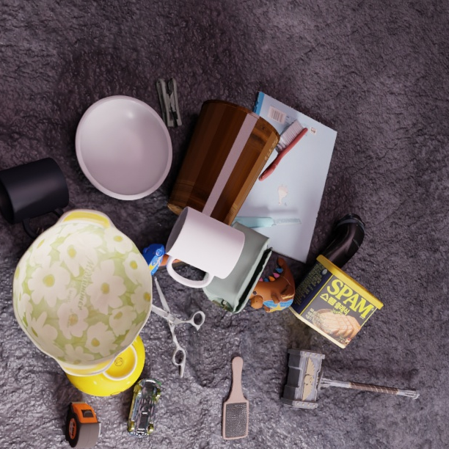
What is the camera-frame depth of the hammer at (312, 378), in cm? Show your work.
Opposite edges: (286, 376), (419, 395)
Real size across the view ≈ 24.7 cm
Apparent size = √((419 - 286)² + (395 - 376)²) = 134 px
Focal length ≈ 670 px
Depth = focal length × real size / apparent size = 670 × 24.7 / 134 = 123.5 cm
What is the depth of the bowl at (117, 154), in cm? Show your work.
Opposite edges: (124, 95), (124, 200)
Real size across the view ≈ 15.3 cm
Apparent size = 200 - 95 = 105 px
Depth = focal length × real size / apparent size = 670 × 15.3 / 105 = 97.6 cm
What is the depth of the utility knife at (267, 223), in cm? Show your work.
Opposite edges: (233, 221), (300, 222)
Real size across the view ≈ 11.2 cm
Apparent size = √((300 - 233)² + (222 - 221)²) = 67 px
Depth = focal length × real size / apparent size = 670 × 11.2 / 67 = 112.0 cm
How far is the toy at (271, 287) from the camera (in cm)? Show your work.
Opposite edges: (278, 257), (278, 310)
Real size across the view ≈ 9.0 cm
Apparent size = 310 - 257 = 53 px
Depth = focal length × real size / apparent size = 670 × 9.0 / 53 = 113.8 cm
